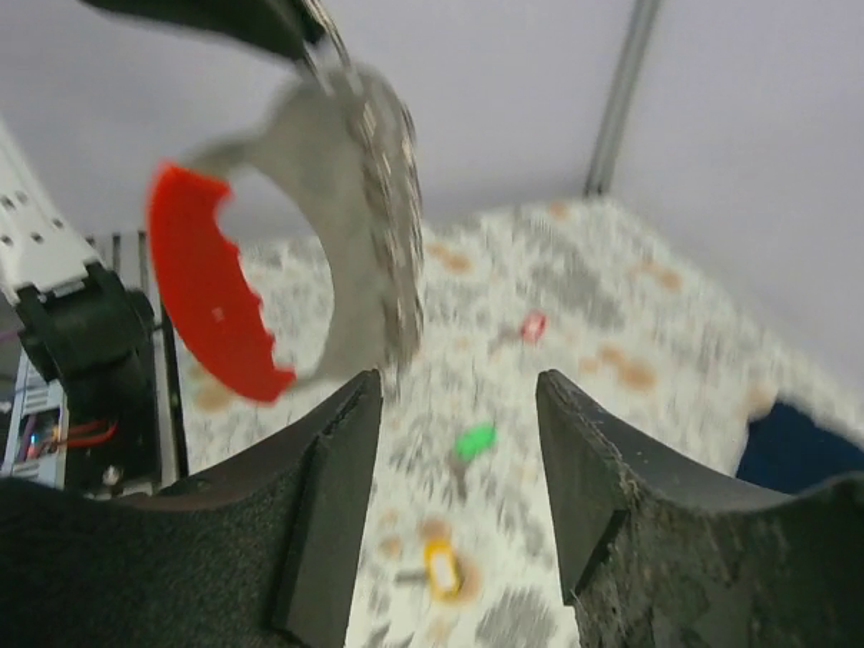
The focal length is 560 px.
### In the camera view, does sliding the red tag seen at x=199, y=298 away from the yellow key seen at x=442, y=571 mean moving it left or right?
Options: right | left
left

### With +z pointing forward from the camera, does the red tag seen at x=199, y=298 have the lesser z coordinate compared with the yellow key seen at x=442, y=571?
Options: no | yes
yes

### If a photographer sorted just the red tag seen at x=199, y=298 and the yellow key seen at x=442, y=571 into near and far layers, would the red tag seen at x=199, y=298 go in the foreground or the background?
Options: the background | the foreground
the foreground

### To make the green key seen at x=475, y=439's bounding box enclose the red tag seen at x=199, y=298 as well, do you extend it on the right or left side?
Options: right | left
left

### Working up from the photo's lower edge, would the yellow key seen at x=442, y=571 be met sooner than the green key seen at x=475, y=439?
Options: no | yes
yes

